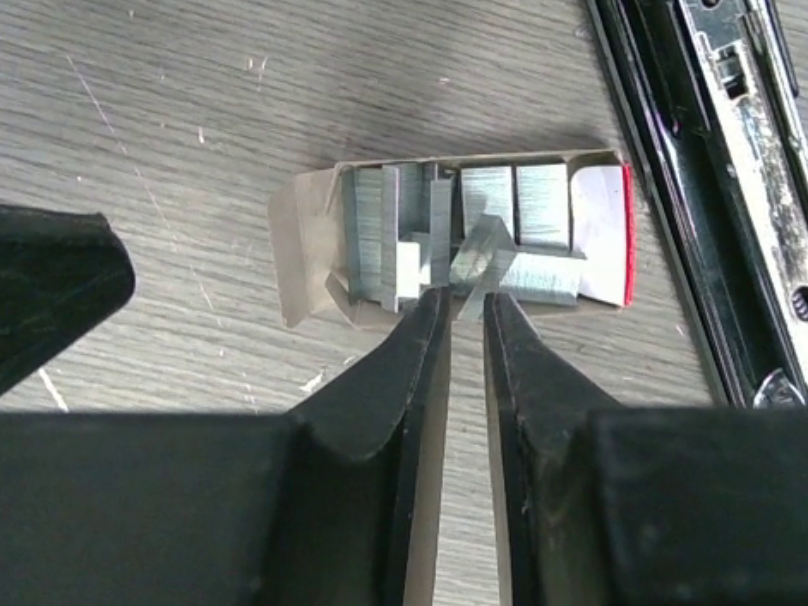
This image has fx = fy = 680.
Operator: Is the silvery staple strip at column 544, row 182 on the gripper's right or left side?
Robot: right
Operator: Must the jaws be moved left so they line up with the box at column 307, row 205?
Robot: yes
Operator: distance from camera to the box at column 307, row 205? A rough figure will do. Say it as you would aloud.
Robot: sixteen centimetres
